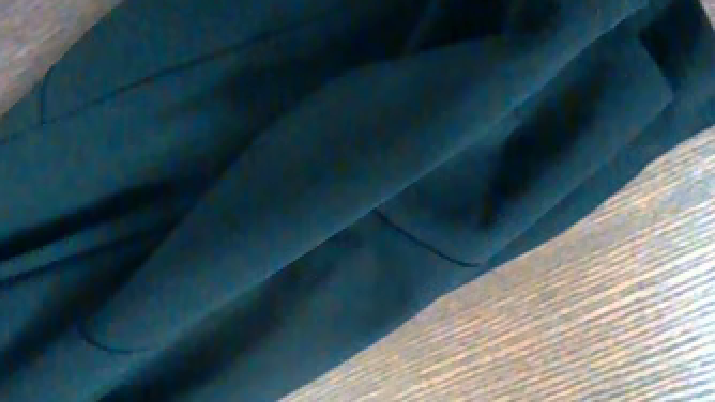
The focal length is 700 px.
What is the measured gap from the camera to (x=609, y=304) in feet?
0.718

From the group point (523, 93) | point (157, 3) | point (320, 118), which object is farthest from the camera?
point (157, 3)

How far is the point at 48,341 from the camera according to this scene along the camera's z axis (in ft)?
0.883

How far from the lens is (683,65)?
0.197 meters

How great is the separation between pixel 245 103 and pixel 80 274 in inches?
3.45

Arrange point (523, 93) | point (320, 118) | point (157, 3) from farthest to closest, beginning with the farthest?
point (157, 3)
point (320, 118)
point (523, 93)

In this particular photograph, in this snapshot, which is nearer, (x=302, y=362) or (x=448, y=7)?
(x=448, y=7)

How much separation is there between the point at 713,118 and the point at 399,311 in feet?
0.391

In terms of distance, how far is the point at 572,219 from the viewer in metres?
0.215

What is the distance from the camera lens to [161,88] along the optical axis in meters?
0.244

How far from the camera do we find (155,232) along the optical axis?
0.253 metres

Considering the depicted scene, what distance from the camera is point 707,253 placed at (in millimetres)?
207

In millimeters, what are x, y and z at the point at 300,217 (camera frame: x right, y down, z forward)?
(-16, 5, 220)

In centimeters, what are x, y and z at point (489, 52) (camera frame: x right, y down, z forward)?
(3.8, -4.2, 19.7)

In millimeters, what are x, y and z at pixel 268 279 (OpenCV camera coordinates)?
(-29, 27, 246)

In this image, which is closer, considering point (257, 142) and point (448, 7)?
point (448, 7)

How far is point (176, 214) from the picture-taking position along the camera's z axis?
0.250 meters

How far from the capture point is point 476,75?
19.7 cm

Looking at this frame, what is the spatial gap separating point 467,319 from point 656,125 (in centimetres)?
8.9

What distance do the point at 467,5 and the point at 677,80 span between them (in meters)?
0.067

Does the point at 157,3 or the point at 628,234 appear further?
the point at 157,3

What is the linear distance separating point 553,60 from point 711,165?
0.062 meters

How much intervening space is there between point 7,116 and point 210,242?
8.7 cm
